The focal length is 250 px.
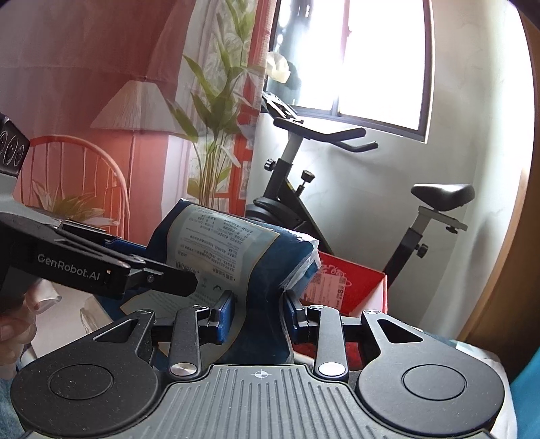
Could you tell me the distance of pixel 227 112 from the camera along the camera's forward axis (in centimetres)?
73.4

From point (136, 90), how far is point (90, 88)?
116 mm

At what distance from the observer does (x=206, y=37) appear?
21.13 inches

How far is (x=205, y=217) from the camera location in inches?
6.49

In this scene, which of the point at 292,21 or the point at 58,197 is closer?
the point at 58,197

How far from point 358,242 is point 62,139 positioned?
1212 mm

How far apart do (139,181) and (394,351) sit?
2.077 feet

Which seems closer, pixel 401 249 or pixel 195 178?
pixel 195 178

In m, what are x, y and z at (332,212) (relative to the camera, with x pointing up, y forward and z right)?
(0.114, 1.210, 0.368)

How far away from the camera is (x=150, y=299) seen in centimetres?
18.1

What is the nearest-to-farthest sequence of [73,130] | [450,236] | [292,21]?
[73,130] → [450,236] → [292,21]

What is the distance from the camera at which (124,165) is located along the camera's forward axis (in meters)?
0.513

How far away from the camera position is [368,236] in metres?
1.127

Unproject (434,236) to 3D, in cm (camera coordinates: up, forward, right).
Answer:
(-0.3, 95.2, 80.9)

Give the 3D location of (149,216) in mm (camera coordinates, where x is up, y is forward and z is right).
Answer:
(52, 635, -294)

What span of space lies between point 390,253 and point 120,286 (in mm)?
1192

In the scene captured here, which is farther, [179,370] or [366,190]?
[366,190]

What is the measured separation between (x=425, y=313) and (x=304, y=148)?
1.056 m

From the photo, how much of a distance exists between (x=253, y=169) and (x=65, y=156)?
3.432ft

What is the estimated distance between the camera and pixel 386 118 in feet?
3.570

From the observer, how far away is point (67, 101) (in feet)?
1.092

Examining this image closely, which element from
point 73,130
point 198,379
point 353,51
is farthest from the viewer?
point 353,51

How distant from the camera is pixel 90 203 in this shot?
467 millimetres
